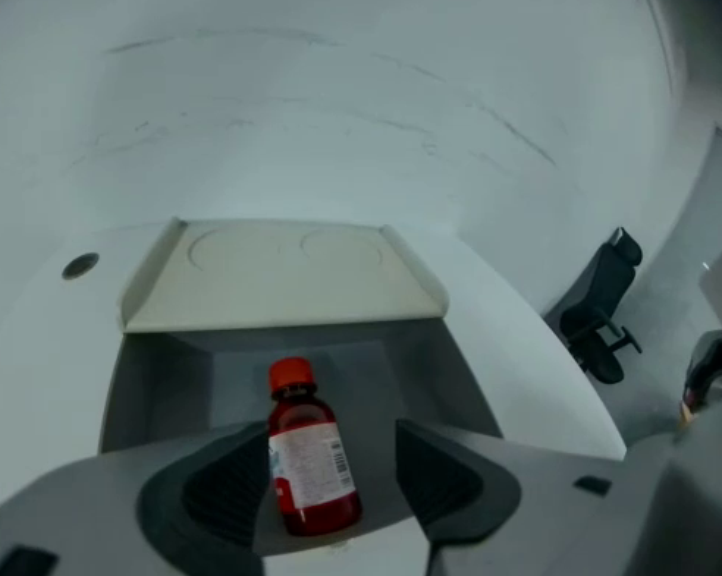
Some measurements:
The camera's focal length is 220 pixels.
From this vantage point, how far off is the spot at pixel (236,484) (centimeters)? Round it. ~5 centimeters
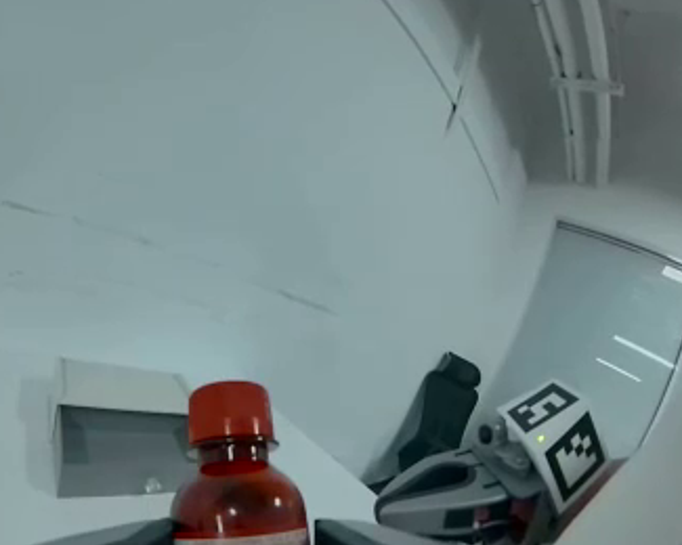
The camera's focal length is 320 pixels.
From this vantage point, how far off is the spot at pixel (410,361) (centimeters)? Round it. ~174 centimeters
